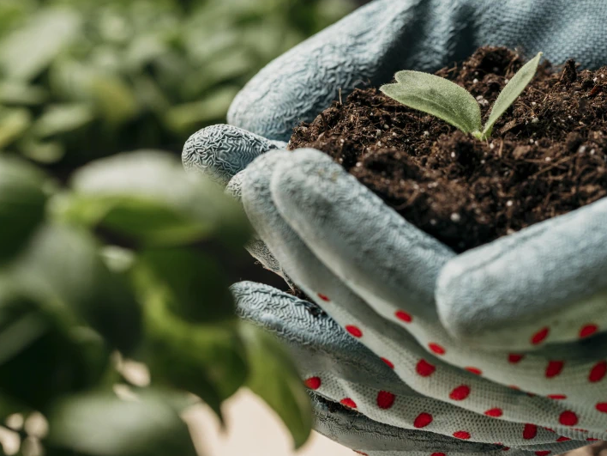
Tell me the distance between the camera and the green sprout.
Answer:
0.338 metres
From the camera, how far is the dark potting soil at (520, 149)?
Answer:
0.320 metres
how far between the dark potting soil at (520, 149) and the green sprout at (457, 98)
Answer:
0.028 metres
If you measured straight from the sunlit leaf at (153, 201) to the spot at pixel (197, 380) with a ruler, what would you get?
Answer:
0.039 metres
